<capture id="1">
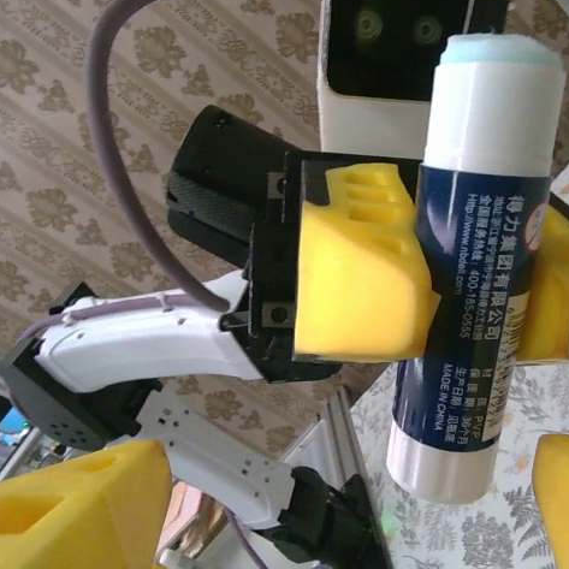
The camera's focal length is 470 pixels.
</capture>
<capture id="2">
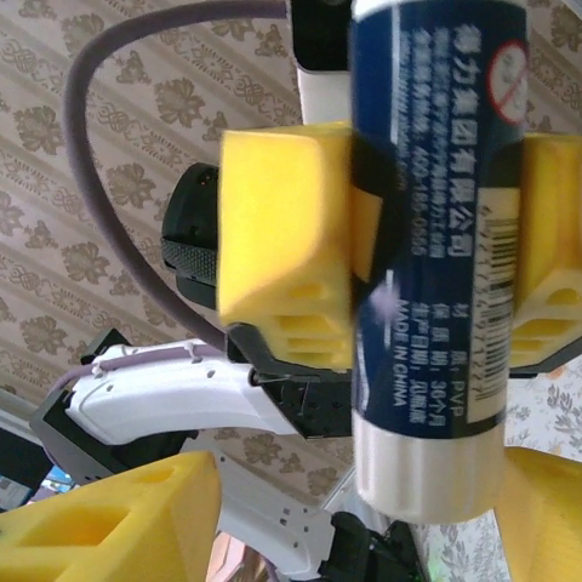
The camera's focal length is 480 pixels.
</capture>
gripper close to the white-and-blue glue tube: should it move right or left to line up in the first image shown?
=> right
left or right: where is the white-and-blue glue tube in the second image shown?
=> right
